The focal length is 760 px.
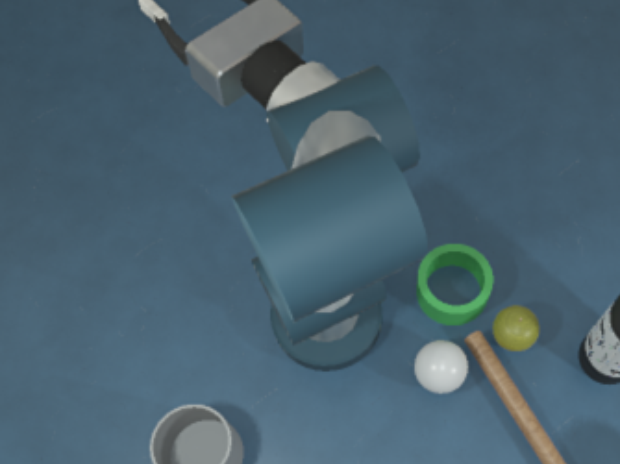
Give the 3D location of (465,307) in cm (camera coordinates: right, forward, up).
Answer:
(19.7, 94.9, -9.6)

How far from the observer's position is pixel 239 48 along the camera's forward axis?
0.813 metres

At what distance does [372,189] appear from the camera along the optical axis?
1.865 ft

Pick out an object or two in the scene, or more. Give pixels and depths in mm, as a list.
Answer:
- mug (195, 451): 948 mm
- ball (441, 366): 901 mm

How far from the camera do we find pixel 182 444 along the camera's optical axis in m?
0.954

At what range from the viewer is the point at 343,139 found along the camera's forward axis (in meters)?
0.676

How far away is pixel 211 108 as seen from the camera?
116.8 centimetres

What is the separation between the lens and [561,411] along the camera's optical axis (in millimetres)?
927

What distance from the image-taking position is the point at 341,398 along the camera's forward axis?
0.963m

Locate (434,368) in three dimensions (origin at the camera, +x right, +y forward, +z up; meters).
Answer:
(0.150, 0.904, -0.166)

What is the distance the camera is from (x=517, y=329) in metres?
0.924
